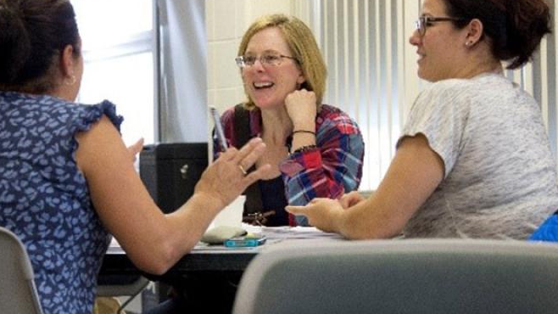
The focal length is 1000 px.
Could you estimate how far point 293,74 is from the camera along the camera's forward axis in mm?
3223

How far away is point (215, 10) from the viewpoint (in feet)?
17.0

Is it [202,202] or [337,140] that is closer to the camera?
[202,202]

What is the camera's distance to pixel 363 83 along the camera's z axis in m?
4.69

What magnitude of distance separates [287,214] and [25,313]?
121cm

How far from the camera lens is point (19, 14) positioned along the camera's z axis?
2.02 m

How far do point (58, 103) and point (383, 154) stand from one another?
2798mm

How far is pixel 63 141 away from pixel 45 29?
279 mm

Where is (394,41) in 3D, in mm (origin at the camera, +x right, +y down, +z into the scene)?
(519, -519, 4503)

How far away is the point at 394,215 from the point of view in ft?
6.82

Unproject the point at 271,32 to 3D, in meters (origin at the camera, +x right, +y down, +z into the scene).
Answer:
(-0.02, -0.40, 3.24)

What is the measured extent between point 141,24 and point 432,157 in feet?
15.5

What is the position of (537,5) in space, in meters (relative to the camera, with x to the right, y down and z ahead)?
(0.58, -0.34, 2.26)

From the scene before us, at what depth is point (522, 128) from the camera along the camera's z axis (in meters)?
2.15

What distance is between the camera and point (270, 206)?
9.65 ft

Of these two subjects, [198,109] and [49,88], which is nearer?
[49,88]

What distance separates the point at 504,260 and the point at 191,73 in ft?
16.0

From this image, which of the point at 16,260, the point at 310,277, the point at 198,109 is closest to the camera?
the point at 310,277

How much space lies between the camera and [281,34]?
127 inches

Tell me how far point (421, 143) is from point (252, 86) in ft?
4.02

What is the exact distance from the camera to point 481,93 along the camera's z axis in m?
2.11

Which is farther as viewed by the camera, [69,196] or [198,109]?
[198,109]

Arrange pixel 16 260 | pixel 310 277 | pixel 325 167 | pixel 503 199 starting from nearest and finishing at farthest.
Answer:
pixel 310 277
pixel 16 260
pixel 503 199
pixel 325 167
